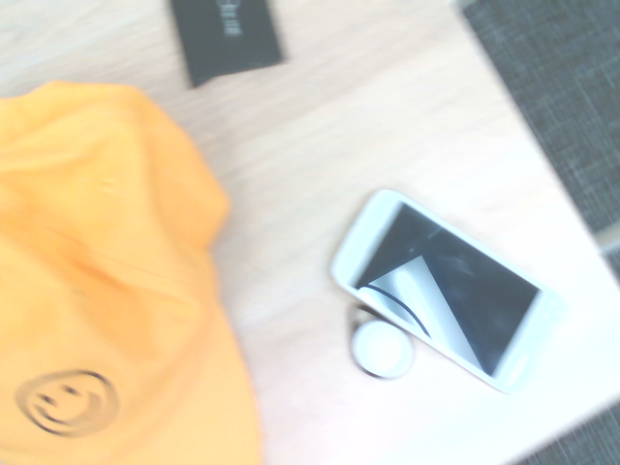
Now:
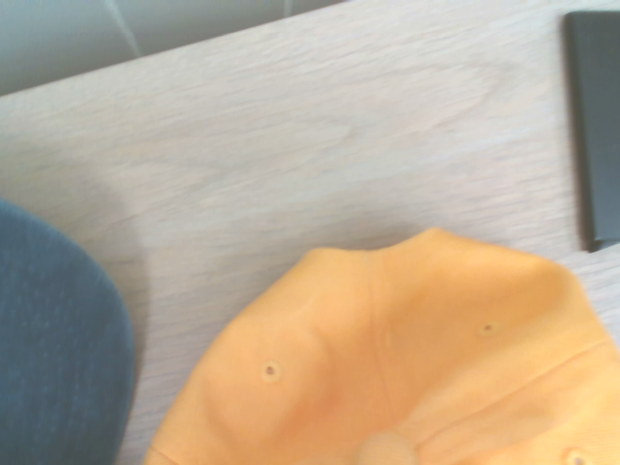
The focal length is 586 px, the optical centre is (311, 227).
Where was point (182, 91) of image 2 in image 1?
out of view
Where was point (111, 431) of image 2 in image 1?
out of view
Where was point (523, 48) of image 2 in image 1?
out of view
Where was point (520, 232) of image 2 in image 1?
[146, 84]
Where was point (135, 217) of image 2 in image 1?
out of view
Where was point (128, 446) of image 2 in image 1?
out of view
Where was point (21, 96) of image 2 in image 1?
out of view
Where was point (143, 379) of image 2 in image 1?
out of view
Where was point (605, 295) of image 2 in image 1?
[216, 118]
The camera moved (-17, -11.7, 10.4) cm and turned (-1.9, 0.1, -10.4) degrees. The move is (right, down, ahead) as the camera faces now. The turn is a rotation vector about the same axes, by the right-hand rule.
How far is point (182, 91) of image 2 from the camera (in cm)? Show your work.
In image 1: out of view, so can't triangulate
Estimated depth: about 24.0 cm
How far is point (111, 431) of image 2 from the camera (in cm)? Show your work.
In image 1: out of view, so can't triangulate
Estimated depth: about 21.9 cm
